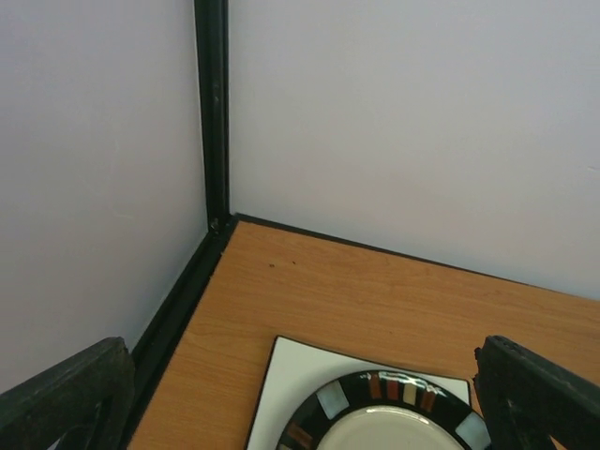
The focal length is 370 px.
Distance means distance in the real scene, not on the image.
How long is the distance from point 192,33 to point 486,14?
1.013ft

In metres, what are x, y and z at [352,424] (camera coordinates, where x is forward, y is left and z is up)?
(0.346, -0.052, -0.188)

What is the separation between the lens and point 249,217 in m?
0.607

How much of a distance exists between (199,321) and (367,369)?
200 millimetres

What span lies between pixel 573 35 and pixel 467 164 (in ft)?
0.536

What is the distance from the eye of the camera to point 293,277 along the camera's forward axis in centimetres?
50.0

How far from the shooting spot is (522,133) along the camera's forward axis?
0.426 metres

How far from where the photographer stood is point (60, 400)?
6.8cm

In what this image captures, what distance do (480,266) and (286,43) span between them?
0.430 m

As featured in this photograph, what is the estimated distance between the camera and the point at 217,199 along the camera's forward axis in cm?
57.6

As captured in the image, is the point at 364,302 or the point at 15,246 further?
the point at 364,302

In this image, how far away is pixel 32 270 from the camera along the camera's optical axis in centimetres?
26.8

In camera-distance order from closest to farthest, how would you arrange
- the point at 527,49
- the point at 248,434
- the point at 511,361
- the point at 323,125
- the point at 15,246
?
the point at 511,361, the point at 15,246, the point at 248,434, the point at 527,49, the point at 323,125

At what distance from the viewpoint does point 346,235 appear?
0.589 meters

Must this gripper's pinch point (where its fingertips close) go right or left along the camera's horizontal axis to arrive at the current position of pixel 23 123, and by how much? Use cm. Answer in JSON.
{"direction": "left", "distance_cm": 17.5}

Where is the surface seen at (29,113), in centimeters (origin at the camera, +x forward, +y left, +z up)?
(23.3, 17.2, 7.2)

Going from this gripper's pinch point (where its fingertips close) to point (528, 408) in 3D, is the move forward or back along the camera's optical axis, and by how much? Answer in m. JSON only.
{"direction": "back", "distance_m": 0.022}

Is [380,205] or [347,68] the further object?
[380,205]

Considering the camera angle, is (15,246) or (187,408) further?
(187,408)

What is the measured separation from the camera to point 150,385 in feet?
1.271

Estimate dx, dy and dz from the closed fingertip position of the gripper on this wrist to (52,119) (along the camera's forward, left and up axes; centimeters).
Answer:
(15.7, 17.1, 10.9)

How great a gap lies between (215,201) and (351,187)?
21.3cm

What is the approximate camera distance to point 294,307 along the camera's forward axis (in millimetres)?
464

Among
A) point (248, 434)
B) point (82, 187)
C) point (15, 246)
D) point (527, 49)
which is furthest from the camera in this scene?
point (527, 49)

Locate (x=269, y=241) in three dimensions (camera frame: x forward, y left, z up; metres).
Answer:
(0.548, 0.041, -0.023)

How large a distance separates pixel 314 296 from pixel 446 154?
0.816ft

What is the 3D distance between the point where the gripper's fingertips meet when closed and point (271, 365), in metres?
0.308
